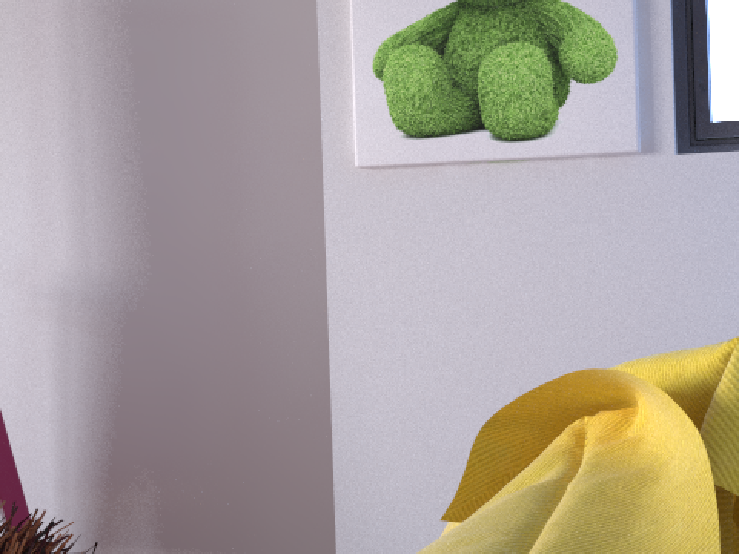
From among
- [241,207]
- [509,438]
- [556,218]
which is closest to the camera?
[509,438]

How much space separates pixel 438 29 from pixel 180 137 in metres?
0.74

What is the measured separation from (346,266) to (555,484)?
1.76 m

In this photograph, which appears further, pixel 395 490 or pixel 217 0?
pixel 217 0

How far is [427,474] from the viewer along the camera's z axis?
7.08 feet

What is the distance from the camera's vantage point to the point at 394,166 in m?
2.16

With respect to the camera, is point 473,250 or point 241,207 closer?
point 473,250

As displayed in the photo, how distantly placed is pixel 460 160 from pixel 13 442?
4.01 feet

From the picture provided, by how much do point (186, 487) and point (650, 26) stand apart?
129 centimetres

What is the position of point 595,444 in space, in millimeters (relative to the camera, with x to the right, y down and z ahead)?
(78, 58, 470)

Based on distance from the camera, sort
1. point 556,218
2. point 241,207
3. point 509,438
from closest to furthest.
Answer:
point 509,438
point 556,218
point 241,207

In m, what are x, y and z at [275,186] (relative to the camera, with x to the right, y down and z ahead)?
(-0.18, -0.17, 2.62)

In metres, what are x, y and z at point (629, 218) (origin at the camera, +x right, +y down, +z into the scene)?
(0.39, -0.09, 2.05)

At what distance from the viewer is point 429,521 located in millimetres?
2158

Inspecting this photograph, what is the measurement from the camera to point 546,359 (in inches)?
82.6

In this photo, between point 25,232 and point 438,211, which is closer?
point 438,211

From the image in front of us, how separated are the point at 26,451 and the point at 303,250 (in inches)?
28.5

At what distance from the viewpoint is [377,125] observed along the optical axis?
215 cm

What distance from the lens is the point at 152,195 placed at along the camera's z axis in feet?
8.85

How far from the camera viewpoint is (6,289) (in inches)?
110

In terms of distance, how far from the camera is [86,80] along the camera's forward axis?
8.98ft

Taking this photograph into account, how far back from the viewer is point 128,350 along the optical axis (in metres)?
2.72

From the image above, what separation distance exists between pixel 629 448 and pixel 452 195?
170 centimetres
